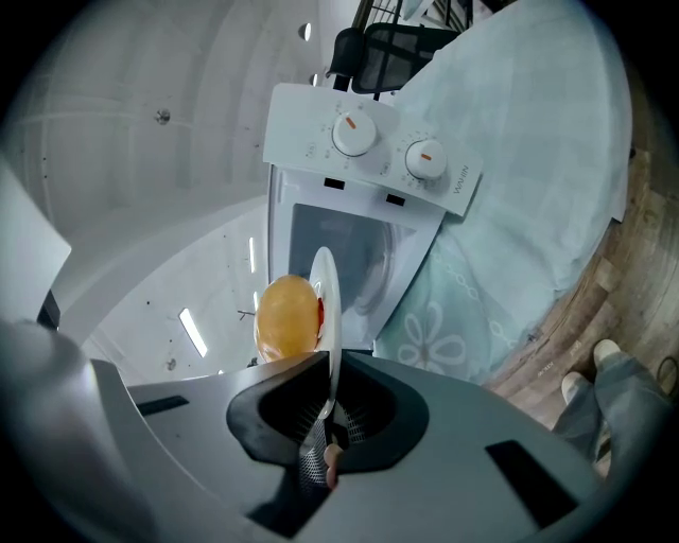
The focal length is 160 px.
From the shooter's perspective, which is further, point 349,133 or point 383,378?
point 349,133

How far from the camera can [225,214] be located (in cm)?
172.7

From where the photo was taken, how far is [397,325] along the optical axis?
12.03 inches

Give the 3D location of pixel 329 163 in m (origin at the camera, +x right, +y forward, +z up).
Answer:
(-0.007, 0.133, 0.102)

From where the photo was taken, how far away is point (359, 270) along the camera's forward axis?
17.61 inches

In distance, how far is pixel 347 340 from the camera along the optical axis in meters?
0.354

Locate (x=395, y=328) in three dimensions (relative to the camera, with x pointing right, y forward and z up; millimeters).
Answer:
(119, 310, -116)

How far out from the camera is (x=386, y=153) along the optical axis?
0.423ft

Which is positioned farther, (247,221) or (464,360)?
(247,221)

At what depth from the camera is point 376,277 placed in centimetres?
33.1

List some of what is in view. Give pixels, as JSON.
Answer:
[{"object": "plate", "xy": [327, 303]}]

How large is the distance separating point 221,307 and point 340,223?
4549mm

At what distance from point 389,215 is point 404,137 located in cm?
9.4

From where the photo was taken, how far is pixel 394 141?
12.3 cm

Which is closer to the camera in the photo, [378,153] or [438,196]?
[378,153]

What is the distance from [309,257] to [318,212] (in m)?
0.147

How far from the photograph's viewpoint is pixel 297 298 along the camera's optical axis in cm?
13.1

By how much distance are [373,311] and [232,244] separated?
185.82 inches
